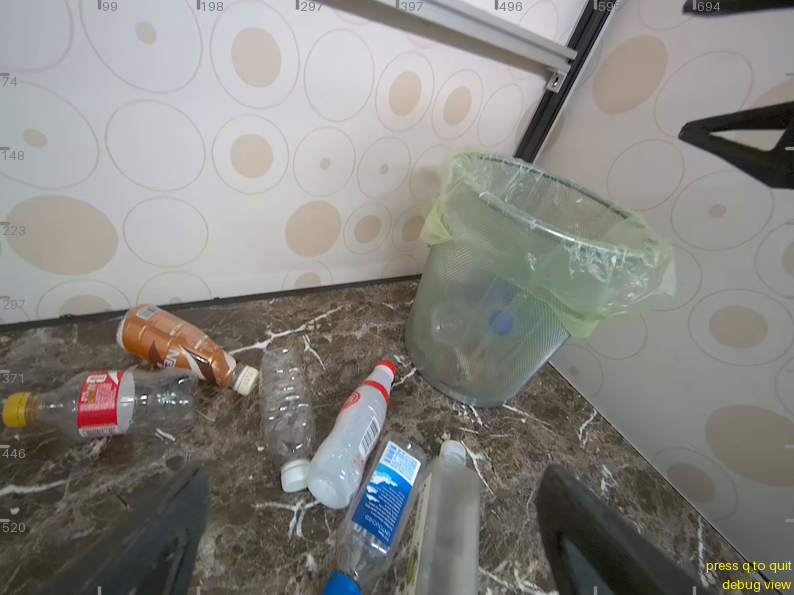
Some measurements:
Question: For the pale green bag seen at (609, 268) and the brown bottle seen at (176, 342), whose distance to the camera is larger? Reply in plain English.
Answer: Of the two, the pale green bag seen at (609, 268) and the brown bottle seen at (176, 342), the farther is the brown bottle.

